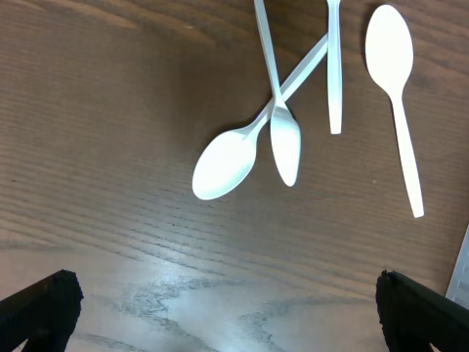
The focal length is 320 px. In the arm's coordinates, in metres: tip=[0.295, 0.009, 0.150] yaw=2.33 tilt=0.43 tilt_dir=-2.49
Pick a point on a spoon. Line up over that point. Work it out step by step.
Spoon: pixel (389, 38)
Going straight down, the gripper lands at: (214, 212)
Error right in the image ≈ 0.134 m
Error up in the image ≈ 0.136 m
Image right, in the arm's axes = (cos(yaw), sin(yaw)) = (cos(2.33), sin(2.33)) = (-0.688, 0.725)
Image up, in the arm's axes = (-sin(yaw), cos(yaw)) = (-0.725, -0.688)
Move = error right * image right + error up * image up = 0.134 * (-0.688, 0.725) + 0.136 * (-0.725, -0.688) = (-0.191, 0.004) m
Target = tip + move = (0.295, 0.009) + (-0.191, 0.004) = (0.104, 0.013) m
Distance to move = sqrt((-0.191)^2 + 0.004^2) = 0.191 m
Lined up to begin with (within 0.02 m)? 0.191 >= 0.02, so no
